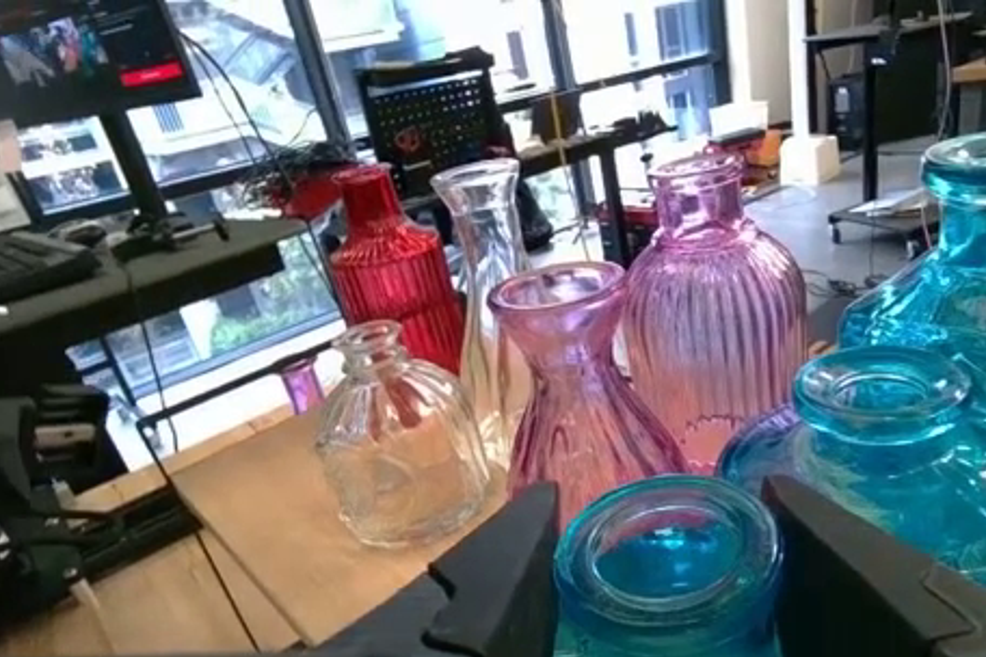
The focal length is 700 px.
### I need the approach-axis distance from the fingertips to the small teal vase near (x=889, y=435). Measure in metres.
0.024m.

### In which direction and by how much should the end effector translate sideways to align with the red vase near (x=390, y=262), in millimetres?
Left 117mm.

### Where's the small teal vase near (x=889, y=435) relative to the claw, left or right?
Right.

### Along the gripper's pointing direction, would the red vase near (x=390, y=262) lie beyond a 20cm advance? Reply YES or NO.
YES.

